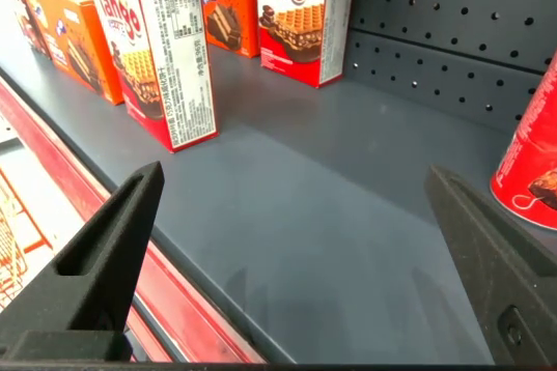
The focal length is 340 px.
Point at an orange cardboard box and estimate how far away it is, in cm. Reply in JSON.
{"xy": [67, 17], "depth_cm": 34.7}
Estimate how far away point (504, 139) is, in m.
0.33
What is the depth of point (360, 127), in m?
0.35
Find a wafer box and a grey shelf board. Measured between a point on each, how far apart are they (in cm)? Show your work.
Wafer box: pixel (302, 23), depth: about 39.3 cm
Grey shelf board: pixel (298, 230), depth: about 24.8 cm
Gap across the image: about 22.1 cm
Depth gap = 39.3 - 24.8 = 14.5 cm
Distance = sqrt(gap across the image^2 + depth gap^2) = sqrt(22.1^2 + 14.5^2) = 26.4 cm
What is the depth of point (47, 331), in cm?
6.3
